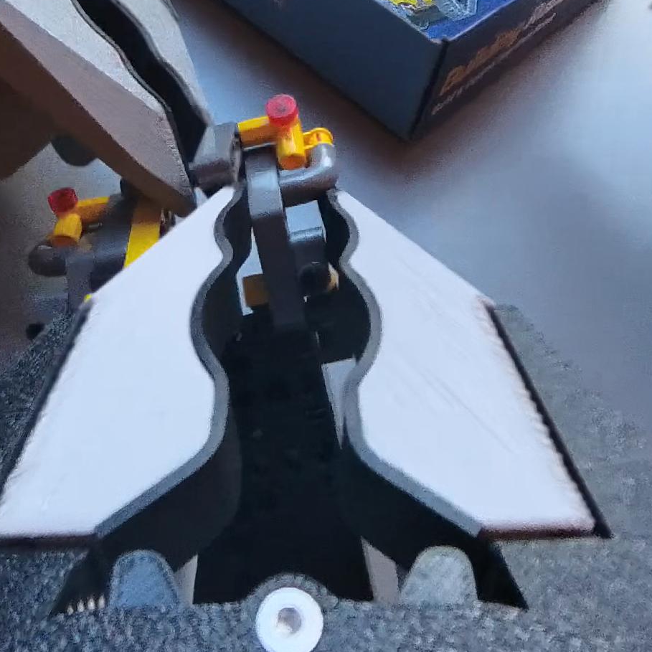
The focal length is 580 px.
### From the camera, how far is the open blue box at x=320, y=4? I need it in metres. Roughly is fine.
The open blue box at x=320, y=4 sits about 0.23 m away.

### Estimate the distance from the camera to the spot at x=121, y=503. I need it in metres. Roughly is fine.
0.07 m or so.

### I need to know: is the spot at x=214, y=405 nearer the camera than the spot at x=484, y=245 is? True or false?
true

### Find the distance between the spot at x=594, y=450 and the camera. I need it in metres. Roughly is fine.
0.08 m.

